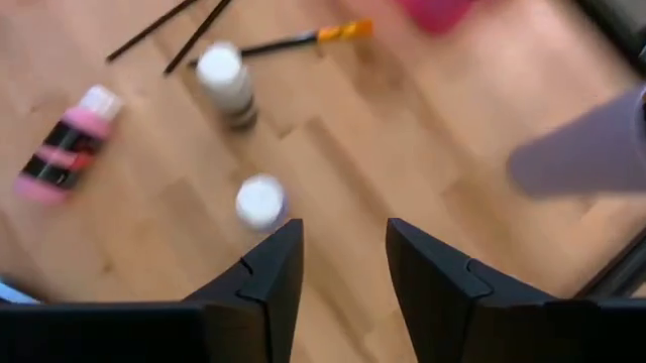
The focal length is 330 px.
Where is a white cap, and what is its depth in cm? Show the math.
Position in the image: (102, 102)
Edge pixels: (95, 113), (108, 89)
Size in the image = √((108 - 95)² + (113 - 89)²) = 27 px
Real size ≈ 2.2 cm
Distance = focal length × real size / size in the image = 330 × 2.2 / 27 = 26.9 cm
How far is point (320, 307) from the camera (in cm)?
28.0
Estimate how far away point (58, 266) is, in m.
0.27
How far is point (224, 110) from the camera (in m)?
0.24
